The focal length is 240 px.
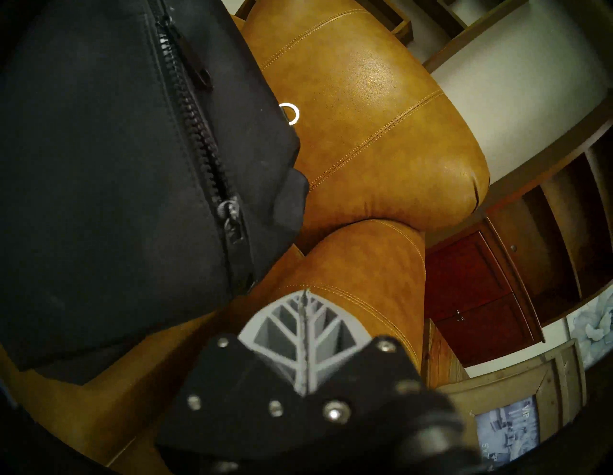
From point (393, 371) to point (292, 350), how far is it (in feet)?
0.11

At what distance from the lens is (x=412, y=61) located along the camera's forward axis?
0.49 meters

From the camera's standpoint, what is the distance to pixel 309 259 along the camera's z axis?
1.407 feet

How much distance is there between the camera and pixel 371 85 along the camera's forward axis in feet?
1.52

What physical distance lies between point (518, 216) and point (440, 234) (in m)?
0.60

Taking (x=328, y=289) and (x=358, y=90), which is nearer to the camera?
(x=328, y=289)

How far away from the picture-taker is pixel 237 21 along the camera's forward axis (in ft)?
1.86

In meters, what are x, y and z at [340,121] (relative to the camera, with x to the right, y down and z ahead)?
(0.079, -0.233, 0.477)

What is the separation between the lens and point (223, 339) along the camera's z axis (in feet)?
0.25

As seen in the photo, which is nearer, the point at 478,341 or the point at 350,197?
the point at 350,197

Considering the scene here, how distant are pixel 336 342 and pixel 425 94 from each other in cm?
58.1

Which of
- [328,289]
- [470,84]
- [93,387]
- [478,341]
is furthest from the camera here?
[478,341]

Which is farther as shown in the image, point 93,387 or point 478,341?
point 478,341

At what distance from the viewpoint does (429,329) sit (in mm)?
512

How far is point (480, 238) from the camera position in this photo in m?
1.05

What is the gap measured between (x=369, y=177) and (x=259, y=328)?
1.534 ft

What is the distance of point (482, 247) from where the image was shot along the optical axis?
3.476 feet

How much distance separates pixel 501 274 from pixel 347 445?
1.43 meters

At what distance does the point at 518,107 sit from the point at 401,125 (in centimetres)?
123.3

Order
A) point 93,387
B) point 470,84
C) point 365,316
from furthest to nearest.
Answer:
point 470,84 → point 365,316 → point 93,387

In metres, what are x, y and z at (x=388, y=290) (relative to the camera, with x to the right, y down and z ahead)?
(0.132, 0.089, 0.353)

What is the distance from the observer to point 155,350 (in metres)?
0.24

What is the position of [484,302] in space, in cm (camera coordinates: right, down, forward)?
(99.3, 38.6, 114.5)
